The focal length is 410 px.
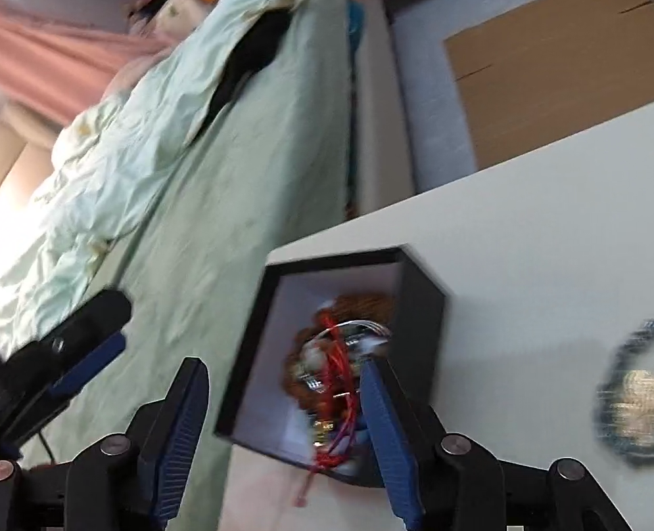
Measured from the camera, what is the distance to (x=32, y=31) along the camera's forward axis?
1.330m

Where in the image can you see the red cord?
[335,379]

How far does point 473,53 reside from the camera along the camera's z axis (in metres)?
1.007

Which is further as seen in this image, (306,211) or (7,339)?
(7,339)

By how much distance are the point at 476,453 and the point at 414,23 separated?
155.2cm

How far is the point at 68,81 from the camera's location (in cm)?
167.9

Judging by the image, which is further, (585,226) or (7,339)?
(7,339)

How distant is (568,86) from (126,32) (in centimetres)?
209.2

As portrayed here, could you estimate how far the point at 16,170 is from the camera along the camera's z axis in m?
1.796

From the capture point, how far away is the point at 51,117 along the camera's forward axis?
1847 mm

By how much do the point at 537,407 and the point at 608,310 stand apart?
0.196 ft

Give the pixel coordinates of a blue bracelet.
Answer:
(651, 395)

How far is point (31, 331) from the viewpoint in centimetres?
79.1

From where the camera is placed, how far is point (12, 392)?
0.334ft

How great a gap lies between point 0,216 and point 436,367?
2.349 metres

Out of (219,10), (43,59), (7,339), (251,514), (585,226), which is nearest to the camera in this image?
(585,226)

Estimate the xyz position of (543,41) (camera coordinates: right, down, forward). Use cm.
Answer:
(59.3, -58.7, 84.5)

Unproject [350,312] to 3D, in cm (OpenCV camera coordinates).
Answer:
(1.5, 3.0, 25.6)

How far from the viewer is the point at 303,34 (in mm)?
659
